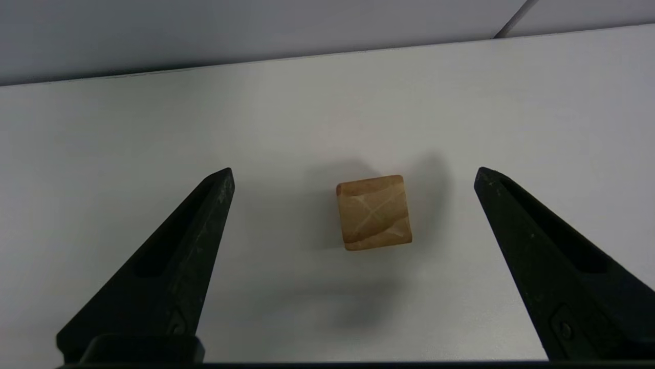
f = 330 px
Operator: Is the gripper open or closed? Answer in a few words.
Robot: It is open.
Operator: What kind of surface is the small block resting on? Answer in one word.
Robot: Table
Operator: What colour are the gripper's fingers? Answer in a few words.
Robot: Black
Operator: Width across the small wooden cube at [374, 212], please.
Robot: 0.026 m
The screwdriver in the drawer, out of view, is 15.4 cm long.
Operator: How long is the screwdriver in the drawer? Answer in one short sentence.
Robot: The screwdriver is 15.4 cm long.
